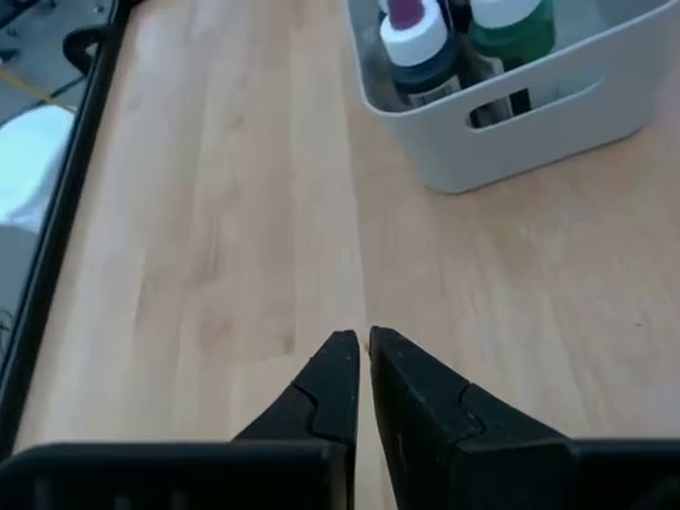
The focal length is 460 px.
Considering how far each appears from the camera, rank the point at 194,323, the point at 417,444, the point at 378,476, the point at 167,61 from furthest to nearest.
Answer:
the point at 167,61, the point at 194,323, the point at 378,476, the point at 417,444

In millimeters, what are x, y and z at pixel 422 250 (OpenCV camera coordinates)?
(48, -3, 271)

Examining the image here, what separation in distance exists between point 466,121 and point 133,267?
0.29 metres

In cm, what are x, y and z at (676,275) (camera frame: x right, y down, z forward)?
(15.0, 0.9, 21.1)

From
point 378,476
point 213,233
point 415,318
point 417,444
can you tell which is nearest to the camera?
point 417,444

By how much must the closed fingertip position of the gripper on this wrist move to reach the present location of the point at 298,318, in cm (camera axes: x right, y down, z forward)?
(-3.1, 1.9, 17.8)

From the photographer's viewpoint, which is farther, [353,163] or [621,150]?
[353,163]

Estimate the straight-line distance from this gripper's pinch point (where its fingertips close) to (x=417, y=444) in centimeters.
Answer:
3.8

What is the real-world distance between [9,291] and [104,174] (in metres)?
1.97

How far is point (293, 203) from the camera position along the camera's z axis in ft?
1.09

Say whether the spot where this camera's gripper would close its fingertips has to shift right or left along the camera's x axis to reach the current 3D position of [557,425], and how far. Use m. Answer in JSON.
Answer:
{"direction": "right", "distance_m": 0.091}

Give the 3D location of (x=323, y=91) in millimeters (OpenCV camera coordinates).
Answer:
(-14, -133, 374)

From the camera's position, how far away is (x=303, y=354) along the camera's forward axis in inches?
10.81

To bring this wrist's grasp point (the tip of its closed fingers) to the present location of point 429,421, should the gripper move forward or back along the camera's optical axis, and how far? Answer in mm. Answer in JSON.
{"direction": "back", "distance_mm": 43}

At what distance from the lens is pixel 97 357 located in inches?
13.87

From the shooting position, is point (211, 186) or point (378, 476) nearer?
point (378, 476)

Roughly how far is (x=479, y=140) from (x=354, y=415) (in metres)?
0.20

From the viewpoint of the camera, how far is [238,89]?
1.409 feet

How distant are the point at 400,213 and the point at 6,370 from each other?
0.35 meters

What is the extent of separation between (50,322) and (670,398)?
45.0 centimetres

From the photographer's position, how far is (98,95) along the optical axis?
54.7 centimetres

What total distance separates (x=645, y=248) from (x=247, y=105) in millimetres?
325

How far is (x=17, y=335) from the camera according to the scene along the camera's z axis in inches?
15.31

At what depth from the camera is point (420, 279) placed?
0.866 ft

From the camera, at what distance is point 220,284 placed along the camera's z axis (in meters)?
0.33

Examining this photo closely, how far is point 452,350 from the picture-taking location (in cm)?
23.9

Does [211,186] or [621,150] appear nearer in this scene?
[621,150]
